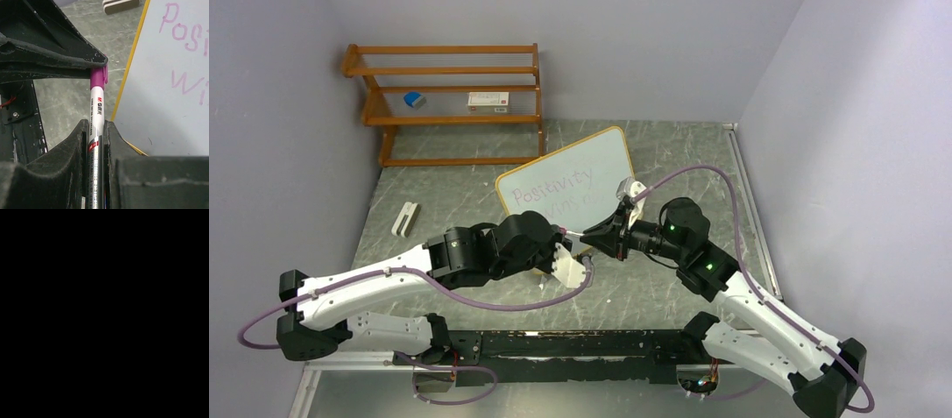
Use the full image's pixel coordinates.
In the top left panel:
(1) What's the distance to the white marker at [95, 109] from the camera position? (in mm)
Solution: 150 mm.
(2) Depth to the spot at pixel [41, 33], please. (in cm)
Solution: 15.4 cm.
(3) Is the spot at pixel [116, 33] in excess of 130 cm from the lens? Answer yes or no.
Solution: No.
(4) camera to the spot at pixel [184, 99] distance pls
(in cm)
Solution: 30.4 cm.
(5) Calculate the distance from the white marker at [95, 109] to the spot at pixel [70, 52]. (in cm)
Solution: 4.6 cm.
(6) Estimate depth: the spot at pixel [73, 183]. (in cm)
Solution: 8.3 cm.
